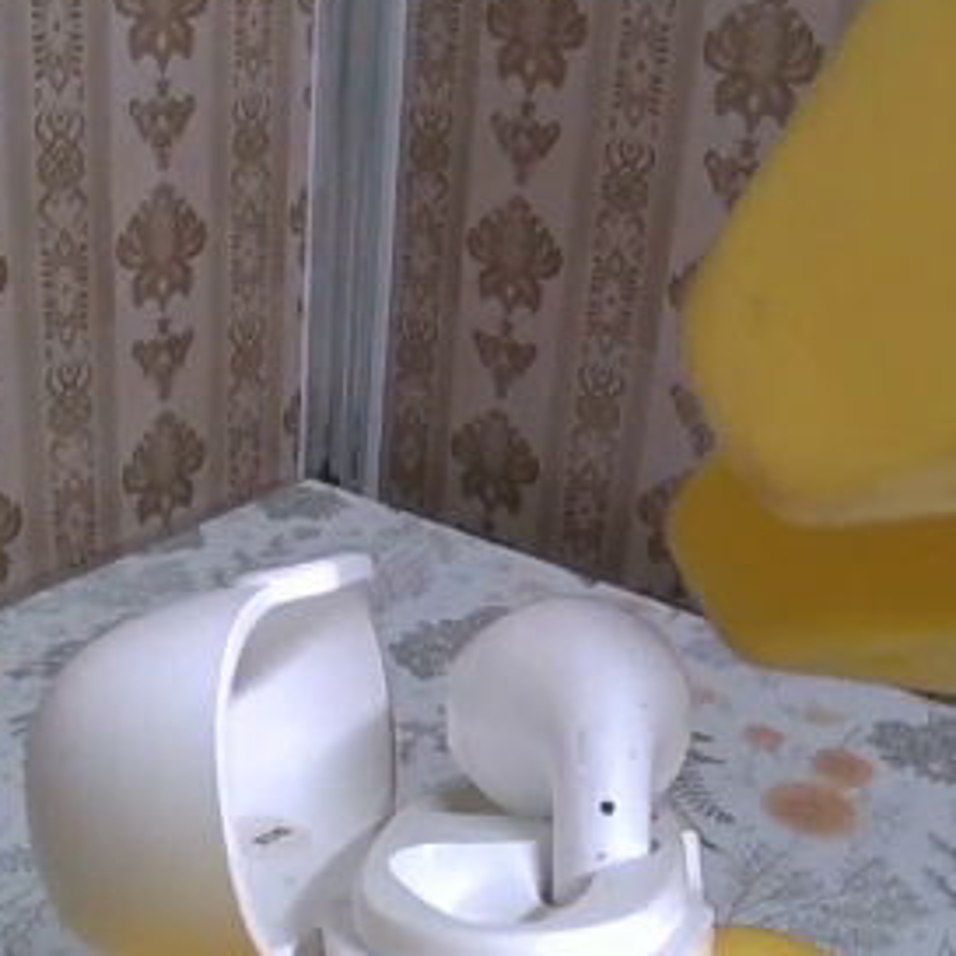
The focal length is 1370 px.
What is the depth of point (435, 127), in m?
0.844
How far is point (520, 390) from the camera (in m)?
0.867
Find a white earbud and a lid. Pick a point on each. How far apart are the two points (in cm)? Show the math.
White earbud: at (569, 698), depth ≈ 8.0 cm
Lid: at (211, 751), depth ≈ 6.5 cm
Gap in the image plane ≈ 1.8 cm
Depth gap = 8.0 - 6.5 = 1.5 cm
Total distance = √(gap in the image plane² + depth gap²) = √(1.8² + 1.5²) = 2.3 cm
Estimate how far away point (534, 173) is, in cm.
81.4
